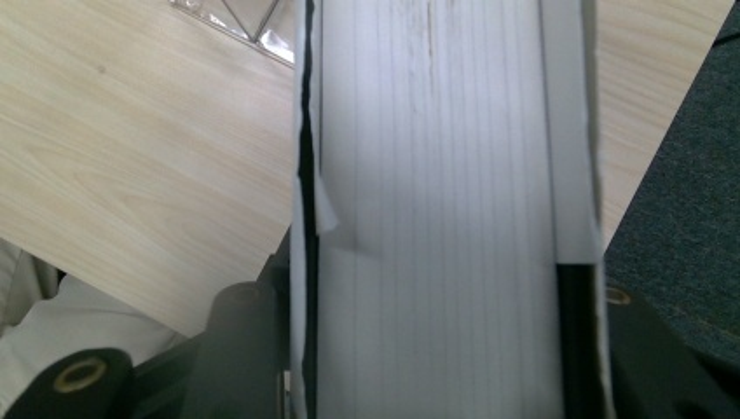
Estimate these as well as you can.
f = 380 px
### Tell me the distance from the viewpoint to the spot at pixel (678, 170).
87.2 centimeters

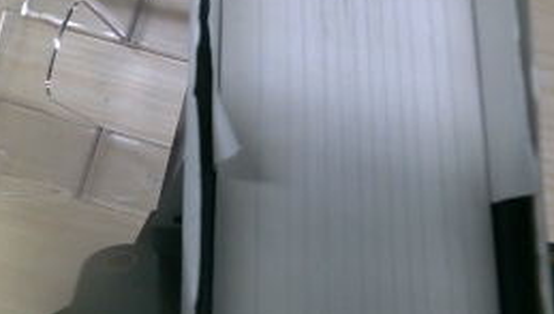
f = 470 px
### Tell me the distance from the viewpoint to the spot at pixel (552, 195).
27.5 centimeters

